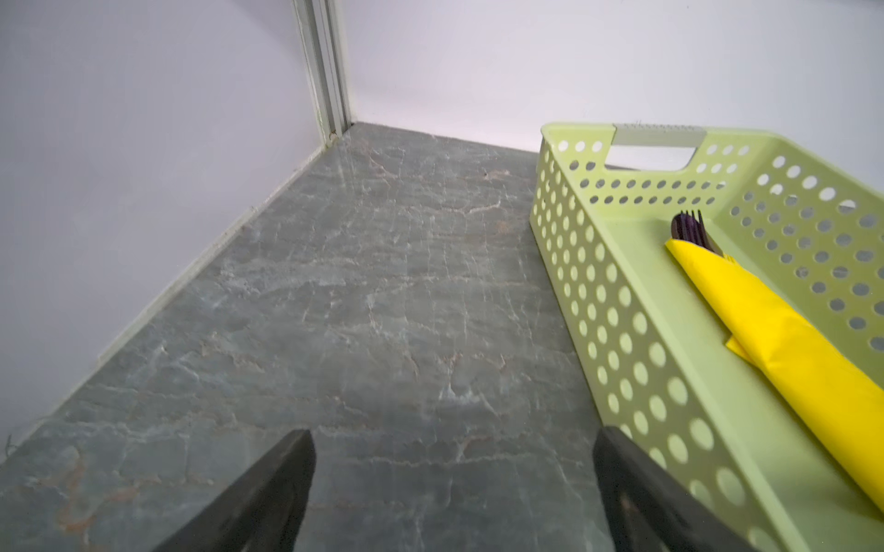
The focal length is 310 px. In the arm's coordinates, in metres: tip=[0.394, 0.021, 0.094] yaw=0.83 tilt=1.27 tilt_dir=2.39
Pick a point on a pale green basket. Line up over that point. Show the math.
Pale green basket: at (790, 215)
Going straight down, the gripper lands at: (435, 513)
Error right in the picture ≈ 0.288 m
Error up in the picture ≈ 0.180 m
Picture right, in the arm's axes = (cos(yaw), sin(yaw)) = (cos(0.83), sin(0.83)) = (0.675, 0.738)
Picture up, in the arm's axes = (-sin(yaw), cos(yaw)) = (-0.738, 0.675)
Move = error right × picture right + error up × picture up = 0.288 × (0.675, 0.738) + 0.180 × (-0.738, 0.675) = (0.062, 0.334) m
Goal = tip + move = (0.394, 0.021) + (0.062, 0.334) = (0.456, 0.355) m
Length of the move = √(0.062² + 0.334²) = 0.340 m
Lined up to begin with (within 0.02 m)? 0.340 ≥ 0.02, so no
